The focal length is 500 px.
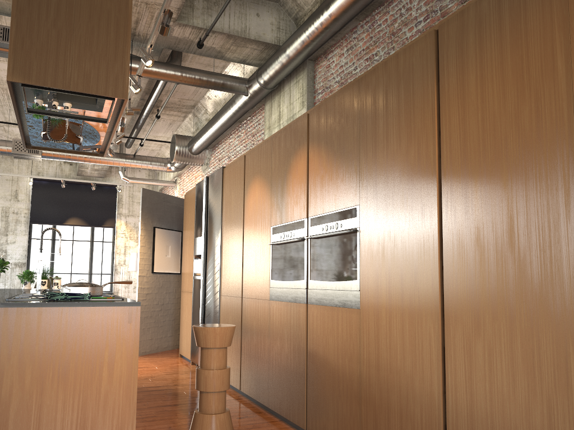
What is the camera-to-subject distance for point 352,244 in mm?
3895

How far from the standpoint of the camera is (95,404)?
281 centimetres

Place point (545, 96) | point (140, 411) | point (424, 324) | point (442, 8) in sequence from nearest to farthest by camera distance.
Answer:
point (545, 96), point (424, 324), point (442, 8), point (140, 411)

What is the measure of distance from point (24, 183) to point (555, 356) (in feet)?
52.3

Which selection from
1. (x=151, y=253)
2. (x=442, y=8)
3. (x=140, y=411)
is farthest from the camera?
(x=151, y=253)

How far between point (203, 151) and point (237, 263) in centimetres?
548

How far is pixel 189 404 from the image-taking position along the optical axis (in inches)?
220

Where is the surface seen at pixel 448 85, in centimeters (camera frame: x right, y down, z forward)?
(97, -88, 300)

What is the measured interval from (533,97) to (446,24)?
885 millimetres

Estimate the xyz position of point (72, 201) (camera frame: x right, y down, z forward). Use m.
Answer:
(-6.74, -0.92, 15.61)

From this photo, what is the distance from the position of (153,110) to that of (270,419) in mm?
8377

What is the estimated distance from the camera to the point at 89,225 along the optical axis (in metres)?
15.7

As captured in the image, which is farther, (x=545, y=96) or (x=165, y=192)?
(x=165, y=192)

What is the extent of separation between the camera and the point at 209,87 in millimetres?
7346

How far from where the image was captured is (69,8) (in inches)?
118

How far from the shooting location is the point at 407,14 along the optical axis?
16.1 ft

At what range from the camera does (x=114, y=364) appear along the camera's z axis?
287 cm

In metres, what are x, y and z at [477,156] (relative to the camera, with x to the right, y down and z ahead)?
(1.06, -0.41, 2.75)

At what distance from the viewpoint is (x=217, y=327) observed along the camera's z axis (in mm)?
4535

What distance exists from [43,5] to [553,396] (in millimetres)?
3440

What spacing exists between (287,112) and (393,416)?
4.89 metres

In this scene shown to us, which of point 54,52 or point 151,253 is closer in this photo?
point 54,52

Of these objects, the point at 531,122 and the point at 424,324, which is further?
the point at 424,324
